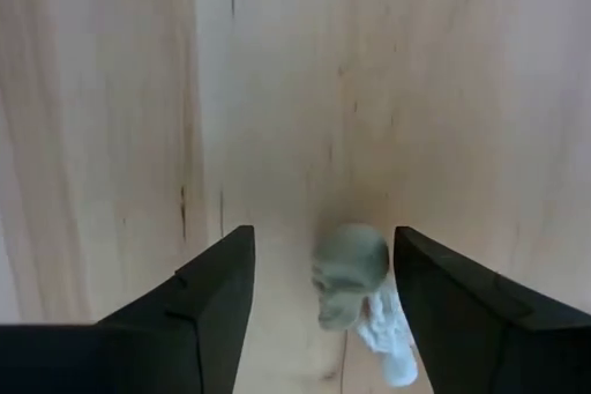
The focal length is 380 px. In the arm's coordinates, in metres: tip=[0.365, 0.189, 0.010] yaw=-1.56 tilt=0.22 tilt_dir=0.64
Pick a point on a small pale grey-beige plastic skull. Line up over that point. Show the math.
Small pale grey-beige plastic skull: at (348, 281)
Spot straight below the gripper: (332, 248)
Error right in the picture ≈ 0.004 m
Error up in the picture ≈ -0.009 m
Picture right, in the arm's axes = (cos(yaw), sin(yaw)) = (cos(-1.56), sin(-1.56)) = (0.011, -1.000)
Picture up, in the arm's axes = (-sin(yaw), cos(yaw)) = (1.000, 0.011)
Move = error right * picture right + error up * picture up = 0.004 * (0.011, -1.000) + (-0.009) * (1.000, 0.011) = (-0.009, -0.004) m
Target = tip + move = (0.365, 0.189) + (-0.009, -0.004) = (0.356, 0.185) m
Length of the move = sqrt((-0.009)^2 + (-0.004)^2) = 0.010 m
Lined up already (within 0.02 m)? 0.010 < 0.02, so yes
